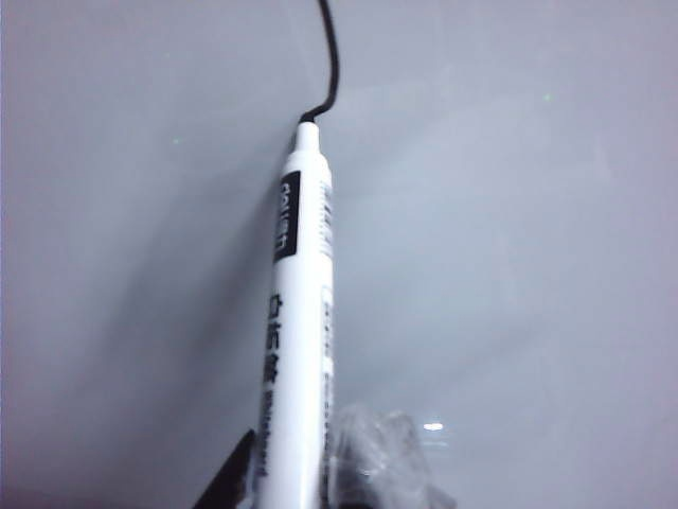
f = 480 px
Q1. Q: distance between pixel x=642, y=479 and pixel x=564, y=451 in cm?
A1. About 4.3 centimetres.

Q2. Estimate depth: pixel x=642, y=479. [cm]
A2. About 23.1 centimetres.

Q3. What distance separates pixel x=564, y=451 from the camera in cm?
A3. About 22.7 centimetres.

